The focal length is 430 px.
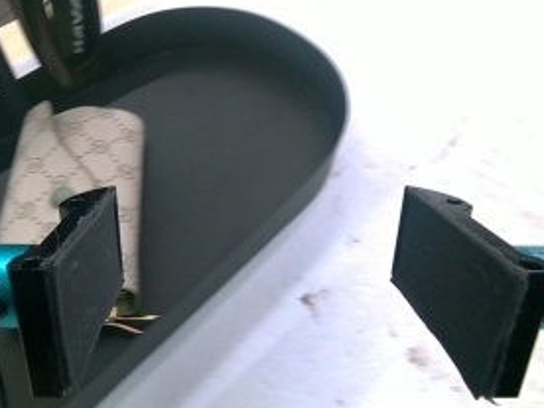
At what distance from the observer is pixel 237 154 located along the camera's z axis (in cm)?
24.1

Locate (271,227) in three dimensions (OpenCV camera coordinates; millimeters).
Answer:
(-1, 11, 197)

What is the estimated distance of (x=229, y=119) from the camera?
0.840 ft

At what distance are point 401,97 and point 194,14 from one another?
140mm

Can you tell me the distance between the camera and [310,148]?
0.247 m

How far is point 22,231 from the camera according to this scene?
16.8 centimetres

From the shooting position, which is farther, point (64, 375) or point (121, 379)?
point (121, 379)

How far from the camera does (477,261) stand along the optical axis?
85 millimetres

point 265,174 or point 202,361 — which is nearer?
point 202,361

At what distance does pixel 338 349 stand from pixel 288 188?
0.086m

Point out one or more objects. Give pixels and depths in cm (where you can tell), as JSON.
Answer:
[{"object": "small beige pouch", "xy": [73, 186]}, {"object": "black oval tray", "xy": [316, 101], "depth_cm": 26.1}, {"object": "strap", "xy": [68, 24], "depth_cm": 19.4}]

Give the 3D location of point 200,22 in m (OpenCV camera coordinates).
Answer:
(-0.047, -0.116, 0.271)

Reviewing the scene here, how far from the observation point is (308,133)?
25.4 centimetres

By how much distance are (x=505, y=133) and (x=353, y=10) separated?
0.142 metres

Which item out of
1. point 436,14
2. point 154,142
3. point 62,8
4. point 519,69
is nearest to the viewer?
point 62,8

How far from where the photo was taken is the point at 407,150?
0.255m

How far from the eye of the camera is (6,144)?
227 mm
